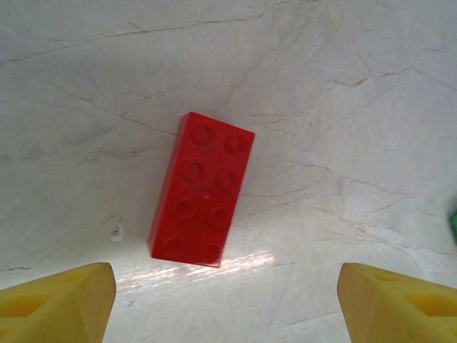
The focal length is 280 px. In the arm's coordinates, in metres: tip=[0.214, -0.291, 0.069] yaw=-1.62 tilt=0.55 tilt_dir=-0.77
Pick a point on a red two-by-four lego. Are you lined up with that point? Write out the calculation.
Red two-by-four lego: at (201, 187)
Where the gripper would land: (199, 250)
Gap right in the picture ≈ 0.002 m
Gap up in the picture ≈ 0.027 m
Picture right, in the arm's axes = (cos(yaw), sin(yaw)) = (cos(-1.62), sin(-1.62)) = (-0.049, -0.999)
Picture up, in the arm's axes = (-sin(yaw), cos(yaw)) = (0.999, -0.049)
Move = gap right × picture right + gap up × picture up = 0.002 × (-0.049, -0.999) + 0.027 × (0.999, -0.049) = (0.027, -0.003) m
Target = tip + move = (0.214, -0.291) + (0.027, -0.003) = (0.241, -0.294) m
Distance to move = √(0.027² + (-0.003)²) = 0.027 m
Lined up (within 0.02 m)? 0.027 ≥ 0.02, so no
